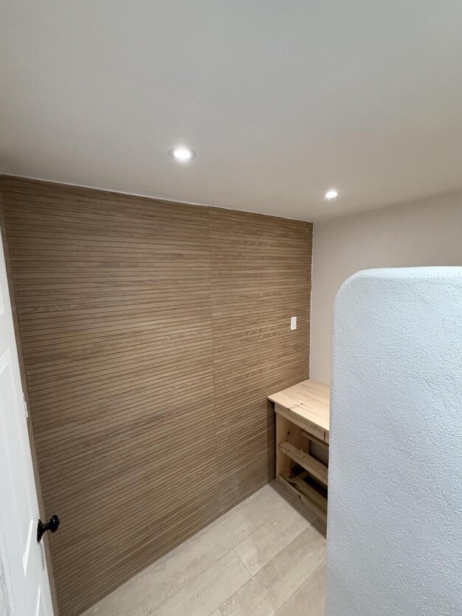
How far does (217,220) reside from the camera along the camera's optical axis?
5.63 ft

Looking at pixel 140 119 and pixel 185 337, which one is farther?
pixel 185 337

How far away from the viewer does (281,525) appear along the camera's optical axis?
1877 millimetres

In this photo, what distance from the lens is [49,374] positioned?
118cm

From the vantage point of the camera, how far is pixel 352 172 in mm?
1142

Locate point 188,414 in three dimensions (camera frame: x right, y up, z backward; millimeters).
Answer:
(-292, -729, -1682)

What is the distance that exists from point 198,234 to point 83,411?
1.23 meters

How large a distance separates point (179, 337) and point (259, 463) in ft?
4.68

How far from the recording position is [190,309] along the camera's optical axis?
163 centimetres

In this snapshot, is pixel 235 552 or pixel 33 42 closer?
pixel 33 42

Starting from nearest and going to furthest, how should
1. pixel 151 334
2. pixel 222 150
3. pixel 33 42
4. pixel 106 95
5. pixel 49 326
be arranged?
pixel 33 42, pixel 106 95, pixel 222 150, pixel 49 326, pixel 151 334

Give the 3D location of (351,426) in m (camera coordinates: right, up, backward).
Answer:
(0.32, -0.32, -0.66)

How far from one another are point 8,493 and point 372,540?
93cm

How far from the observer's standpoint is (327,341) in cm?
227

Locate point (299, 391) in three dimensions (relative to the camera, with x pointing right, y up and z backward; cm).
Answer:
(61, -75, -223)

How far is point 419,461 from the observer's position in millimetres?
522

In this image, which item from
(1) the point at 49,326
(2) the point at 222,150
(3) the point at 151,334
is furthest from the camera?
(3) the point at 151,334

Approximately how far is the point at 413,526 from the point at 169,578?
1.75m

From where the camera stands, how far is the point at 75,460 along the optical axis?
129cm

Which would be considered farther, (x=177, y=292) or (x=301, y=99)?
(x=177, y=292)

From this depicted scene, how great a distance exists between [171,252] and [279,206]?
83cm

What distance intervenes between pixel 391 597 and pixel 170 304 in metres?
1.41

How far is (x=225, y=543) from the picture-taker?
1.75m
